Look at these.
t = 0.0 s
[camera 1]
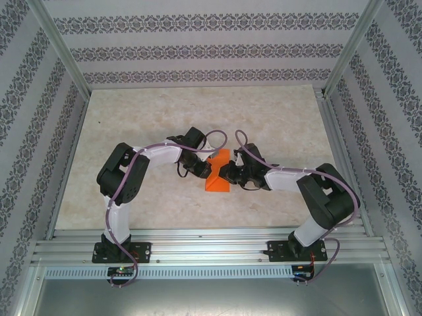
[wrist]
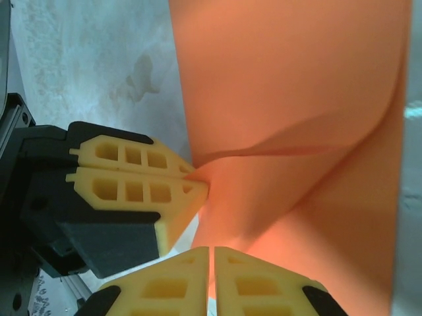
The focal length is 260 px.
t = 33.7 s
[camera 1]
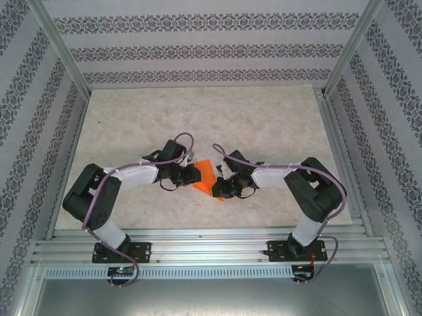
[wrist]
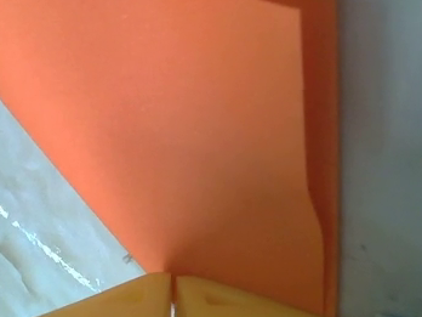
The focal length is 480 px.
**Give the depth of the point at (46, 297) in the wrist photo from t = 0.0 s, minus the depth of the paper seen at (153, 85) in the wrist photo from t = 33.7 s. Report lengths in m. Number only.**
0.554

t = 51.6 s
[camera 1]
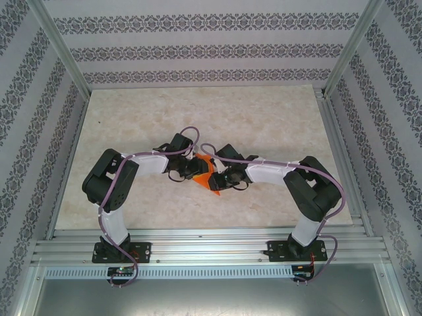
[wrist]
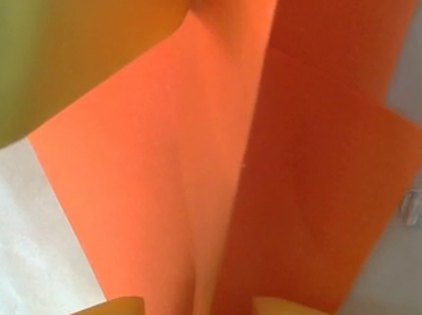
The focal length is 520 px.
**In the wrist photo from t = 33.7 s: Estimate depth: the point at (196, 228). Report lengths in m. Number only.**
0.081

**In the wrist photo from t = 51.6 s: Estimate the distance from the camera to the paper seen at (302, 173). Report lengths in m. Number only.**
0.086

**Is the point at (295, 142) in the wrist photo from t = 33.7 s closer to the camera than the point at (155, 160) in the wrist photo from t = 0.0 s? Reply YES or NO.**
YES

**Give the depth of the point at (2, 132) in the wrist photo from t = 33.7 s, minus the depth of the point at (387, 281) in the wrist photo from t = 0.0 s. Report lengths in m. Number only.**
0.035

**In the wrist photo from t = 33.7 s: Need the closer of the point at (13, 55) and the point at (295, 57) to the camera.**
point at (295, 57)

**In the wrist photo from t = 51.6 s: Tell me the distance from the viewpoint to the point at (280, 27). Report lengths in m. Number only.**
0.082

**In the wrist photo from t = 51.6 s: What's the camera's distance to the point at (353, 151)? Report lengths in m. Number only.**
0.083

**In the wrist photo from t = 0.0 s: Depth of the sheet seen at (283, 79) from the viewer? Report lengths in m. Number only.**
0.094

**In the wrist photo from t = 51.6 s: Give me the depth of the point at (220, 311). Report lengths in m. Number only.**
0.095

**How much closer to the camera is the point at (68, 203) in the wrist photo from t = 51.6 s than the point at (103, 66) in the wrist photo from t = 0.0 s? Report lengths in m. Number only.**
0.103

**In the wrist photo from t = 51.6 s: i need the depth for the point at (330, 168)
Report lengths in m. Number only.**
0.085

